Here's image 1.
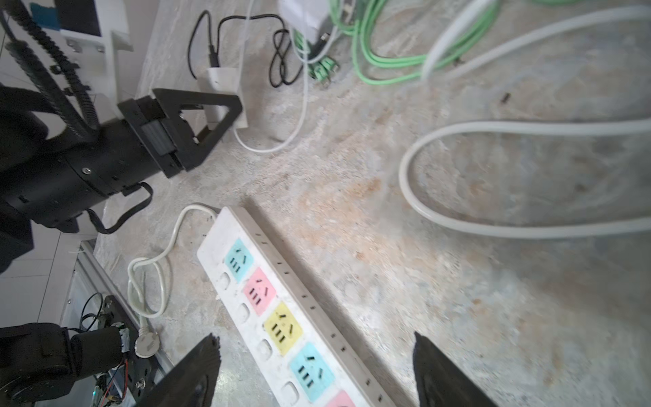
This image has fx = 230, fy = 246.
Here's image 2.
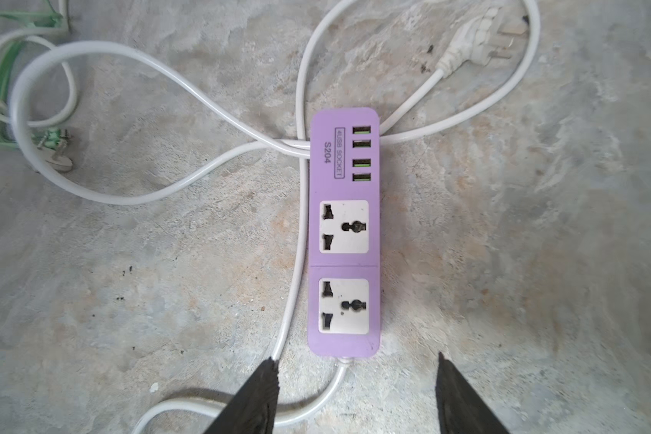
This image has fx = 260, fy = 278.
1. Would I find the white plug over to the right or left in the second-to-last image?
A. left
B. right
A
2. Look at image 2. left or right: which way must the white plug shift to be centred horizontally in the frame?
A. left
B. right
A
